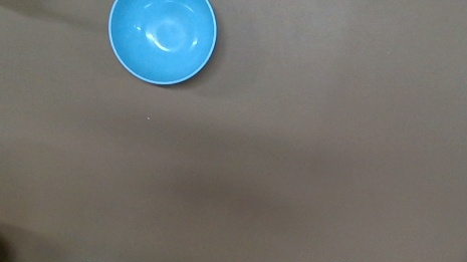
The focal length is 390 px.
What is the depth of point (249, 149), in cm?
55.5
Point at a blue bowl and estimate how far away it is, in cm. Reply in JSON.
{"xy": [162, 17], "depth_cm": 51.0}
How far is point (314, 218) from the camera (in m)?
0.57
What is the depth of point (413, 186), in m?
0.56
